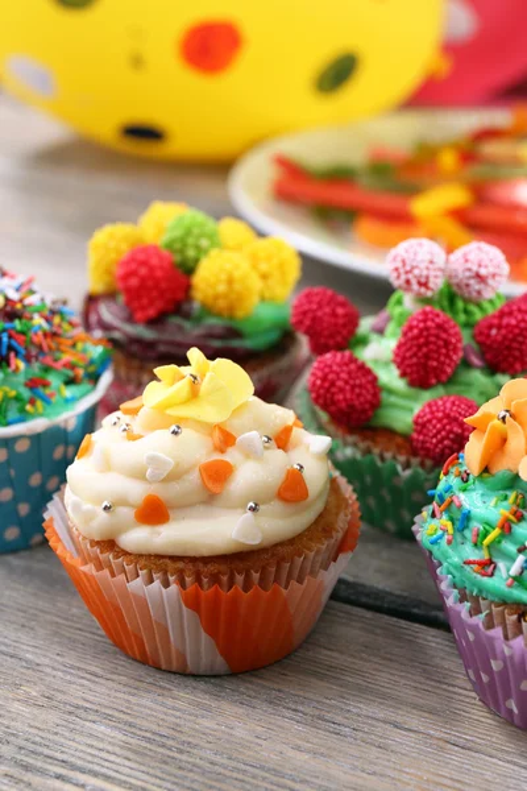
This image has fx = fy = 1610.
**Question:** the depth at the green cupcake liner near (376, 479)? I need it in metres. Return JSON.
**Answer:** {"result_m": 0.433}

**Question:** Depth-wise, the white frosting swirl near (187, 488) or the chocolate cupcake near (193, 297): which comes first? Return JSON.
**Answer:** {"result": "white frosting swirl"}

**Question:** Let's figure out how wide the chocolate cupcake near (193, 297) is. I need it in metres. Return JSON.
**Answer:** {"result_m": 0.065}

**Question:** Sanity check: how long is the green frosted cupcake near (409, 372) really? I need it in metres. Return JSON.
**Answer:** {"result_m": 0.078}

